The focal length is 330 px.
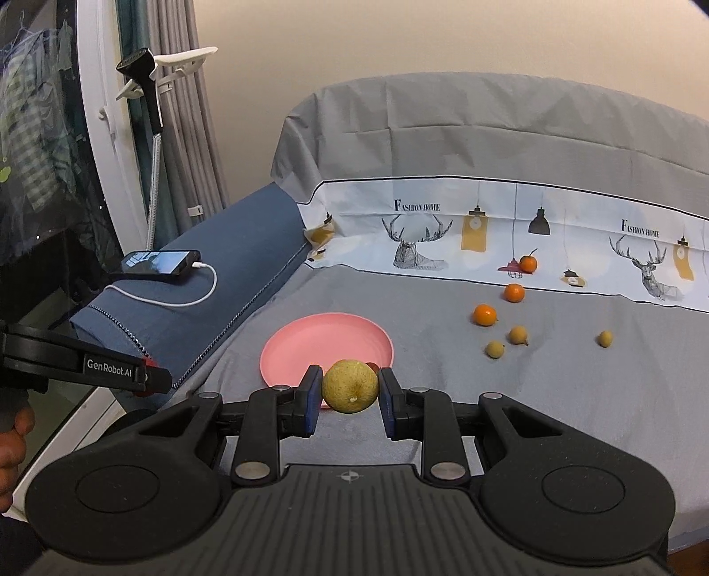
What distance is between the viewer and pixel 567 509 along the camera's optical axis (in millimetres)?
39

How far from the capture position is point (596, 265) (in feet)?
2.041

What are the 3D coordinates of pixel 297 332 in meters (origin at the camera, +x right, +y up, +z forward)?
(-0.091, -0.060, 0.548)

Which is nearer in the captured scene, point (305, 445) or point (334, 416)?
point (305, 445)

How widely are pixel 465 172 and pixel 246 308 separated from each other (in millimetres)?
564

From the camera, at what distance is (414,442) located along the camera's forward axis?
0.365 m

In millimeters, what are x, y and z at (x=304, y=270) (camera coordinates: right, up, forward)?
(-108, 59, 752)

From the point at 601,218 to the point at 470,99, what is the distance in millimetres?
435

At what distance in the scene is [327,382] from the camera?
0.433 ft

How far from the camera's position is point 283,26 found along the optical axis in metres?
0.790

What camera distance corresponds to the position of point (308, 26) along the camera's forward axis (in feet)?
2.540

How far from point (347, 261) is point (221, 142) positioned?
763 mm

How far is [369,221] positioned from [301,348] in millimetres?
436

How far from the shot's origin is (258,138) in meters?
1.041

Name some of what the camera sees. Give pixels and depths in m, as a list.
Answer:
- yellow-green fruit [350, 387]: 0.129 m

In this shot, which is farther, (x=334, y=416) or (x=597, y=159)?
(x=597, y=159)

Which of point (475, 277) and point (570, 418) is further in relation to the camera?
point (475, 277)

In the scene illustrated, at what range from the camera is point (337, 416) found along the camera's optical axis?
41.4cm
